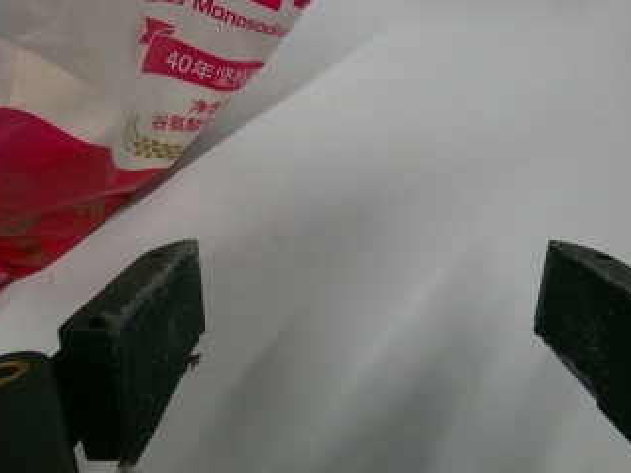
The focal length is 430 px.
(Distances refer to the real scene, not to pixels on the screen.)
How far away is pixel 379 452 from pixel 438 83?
156mm

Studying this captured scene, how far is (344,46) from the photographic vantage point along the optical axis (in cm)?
20.9

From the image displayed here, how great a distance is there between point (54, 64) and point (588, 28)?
25.0 cm

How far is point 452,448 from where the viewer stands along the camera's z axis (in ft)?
0.379

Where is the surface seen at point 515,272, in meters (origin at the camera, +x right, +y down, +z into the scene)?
(0.069, 0.013, 0.144)

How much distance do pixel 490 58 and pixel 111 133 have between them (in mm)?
177

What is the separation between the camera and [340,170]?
0.166 m

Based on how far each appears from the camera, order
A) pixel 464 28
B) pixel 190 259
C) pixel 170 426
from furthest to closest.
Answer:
1. pixel 464 28
2. pixel 170 426
3. pixel 190 259

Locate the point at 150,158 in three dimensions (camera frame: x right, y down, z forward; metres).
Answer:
(-0.052, -0.025, 0.137)

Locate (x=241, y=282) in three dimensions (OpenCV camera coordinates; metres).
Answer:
(-0.024, 0.015, 0.141)

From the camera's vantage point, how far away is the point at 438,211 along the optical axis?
157 millimetres

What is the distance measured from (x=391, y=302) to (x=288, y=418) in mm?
47

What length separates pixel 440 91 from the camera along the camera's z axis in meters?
0.191

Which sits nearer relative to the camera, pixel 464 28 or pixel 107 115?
pixel 107 115

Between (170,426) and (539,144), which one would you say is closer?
(170,426)

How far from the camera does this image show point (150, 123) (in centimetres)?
12.7

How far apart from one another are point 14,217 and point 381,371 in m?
0.109

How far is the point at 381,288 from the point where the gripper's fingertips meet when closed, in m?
0.030

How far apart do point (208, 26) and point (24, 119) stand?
0.051m

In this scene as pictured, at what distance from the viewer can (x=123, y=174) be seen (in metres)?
0.130

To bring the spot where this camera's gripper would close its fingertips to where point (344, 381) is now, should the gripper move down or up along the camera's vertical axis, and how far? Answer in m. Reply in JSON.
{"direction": "down", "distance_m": 0.035}

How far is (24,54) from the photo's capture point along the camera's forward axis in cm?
8.5

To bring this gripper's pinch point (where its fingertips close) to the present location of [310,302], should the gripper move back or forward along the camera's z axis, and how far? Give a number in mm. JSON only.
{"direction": "forward", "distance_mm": 25}

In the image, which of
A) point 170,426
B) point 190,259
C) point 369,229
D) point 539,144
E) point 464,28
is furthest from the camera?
point 464,28

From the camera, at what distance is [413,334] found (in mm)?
132

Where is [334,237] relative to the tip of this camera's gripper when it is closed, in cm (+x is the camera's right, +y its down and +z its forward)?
(-0.8, -0.7, 3.7)

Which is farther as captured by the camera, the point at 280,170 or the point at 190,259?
the point at 280,170
